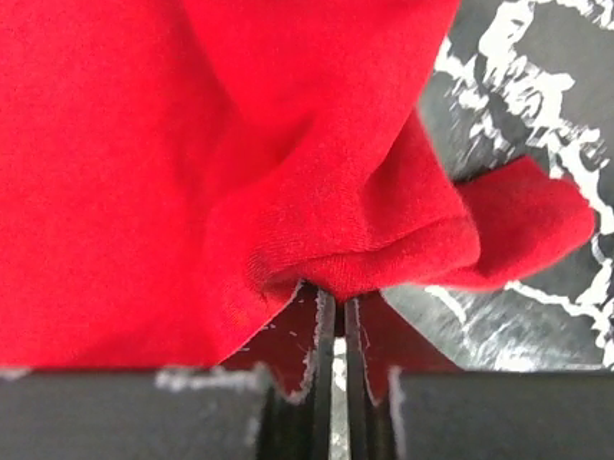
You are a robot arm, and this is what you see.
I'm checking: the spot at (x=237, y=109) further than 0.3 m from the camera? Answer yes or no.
No

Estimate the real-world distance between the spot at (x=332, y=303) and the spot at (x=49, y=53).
0.14 m

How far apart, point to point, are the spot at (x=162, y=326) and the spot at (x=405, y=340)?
0.15 m

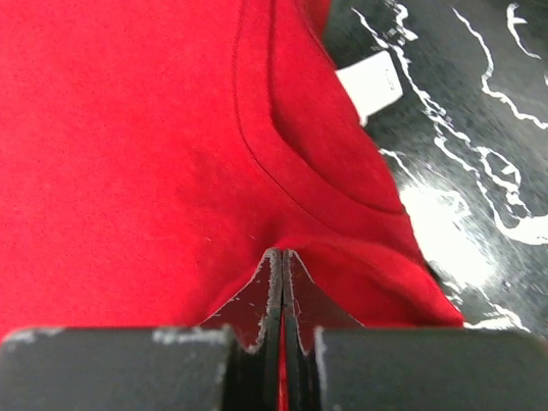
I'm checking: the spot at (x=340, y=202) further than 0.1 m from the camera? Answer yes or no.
Yes

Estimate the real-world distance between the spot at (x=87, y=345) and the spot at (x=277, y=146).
0.19 m

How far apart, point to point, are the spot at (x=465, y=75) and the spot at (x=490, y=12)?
0.03 m

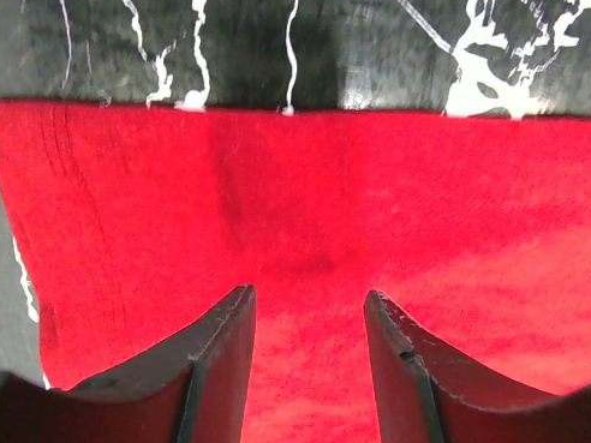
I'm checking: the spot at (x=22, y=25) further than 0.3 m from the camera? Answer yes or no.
No

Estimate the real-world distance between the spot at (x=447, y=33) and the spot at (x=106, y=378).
0.13 m

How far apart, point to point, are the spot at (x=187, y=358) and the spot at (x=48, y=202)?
0.10 m

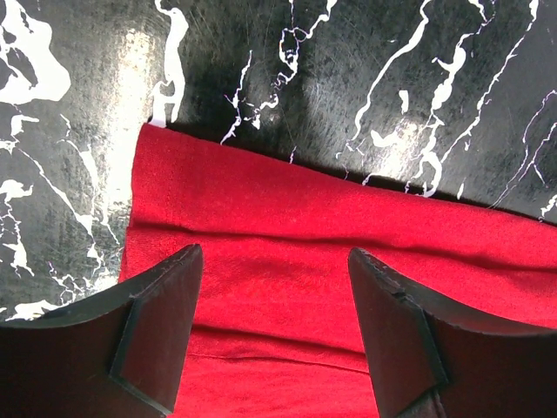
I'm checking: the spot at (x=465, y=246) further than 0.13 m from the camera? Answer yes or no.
Yes

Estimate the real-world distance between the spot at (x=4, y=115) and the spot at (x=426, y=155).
0.20 m

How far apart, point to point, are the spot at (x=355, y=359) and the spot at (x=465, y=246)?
0.11 m

